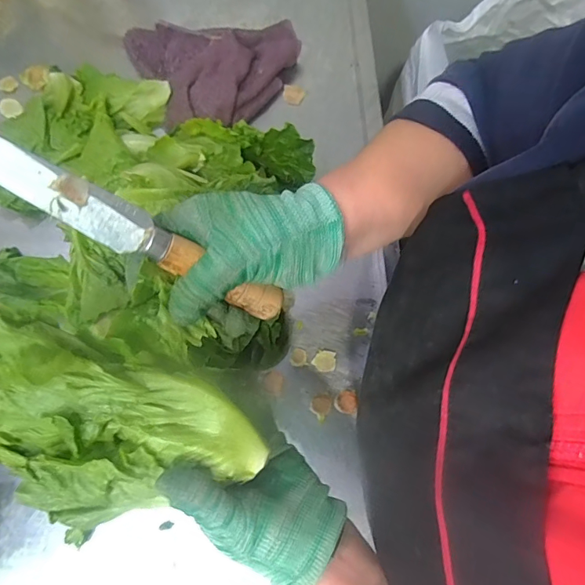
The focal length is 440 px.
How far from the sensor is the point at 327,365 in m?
0.46

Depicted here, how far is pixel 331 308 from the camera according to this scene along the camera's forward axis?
47.5cm

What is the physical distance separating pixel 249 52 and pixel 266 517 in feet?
1.58

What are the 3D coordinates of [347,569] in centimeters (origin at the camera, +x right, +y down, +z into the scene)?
(3.3, 16.7, 26.7)

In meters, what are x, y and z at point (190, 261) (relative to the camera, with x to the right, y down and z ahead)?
(-0.057, -0.017, 0.248)

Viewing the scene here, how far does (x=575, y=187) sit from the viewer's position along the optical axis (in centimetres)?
19.3

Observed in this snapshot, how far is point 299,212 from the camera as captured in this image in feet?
0.85

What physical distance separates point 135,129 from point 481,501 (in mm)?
489

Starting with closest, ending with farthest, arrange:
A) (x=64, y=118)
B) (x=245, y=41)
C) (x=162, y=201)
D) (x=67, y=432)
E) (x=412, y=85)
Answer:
1. (x=67, y=432)
2. (x=162, y=201)
3. (x=64, y=118)
4. (x=245, y=41)
5. (x=412, y=85)

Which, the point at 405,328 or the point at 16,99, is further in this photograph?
the point at 16,99

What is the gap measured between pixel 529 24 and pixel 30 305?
78.8cm

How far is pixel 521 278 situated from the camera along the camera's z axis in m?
0.22

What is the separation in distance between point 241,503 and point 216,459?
29 millimetres

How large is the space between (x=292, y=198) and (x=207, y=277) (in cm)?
7.1

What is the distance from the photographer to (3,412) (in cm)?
25.3

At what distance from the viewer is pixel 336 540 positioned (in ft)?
0.87

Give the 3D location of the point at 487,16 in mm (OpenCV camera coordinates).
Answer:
(264, -375, 600)

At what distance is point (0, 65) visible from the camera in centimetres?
54.1

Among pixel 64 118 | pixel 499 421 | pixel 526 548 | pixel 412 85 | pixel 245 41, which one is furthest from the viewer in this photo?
pixel 412 85

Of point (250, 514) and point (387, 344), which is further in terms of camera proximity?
point (387, 344)

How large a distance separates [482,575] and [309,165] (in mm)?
364

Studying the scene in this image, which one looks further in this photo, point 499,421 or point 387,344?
point 387,344

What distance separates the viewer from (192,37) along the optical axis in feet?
1.74
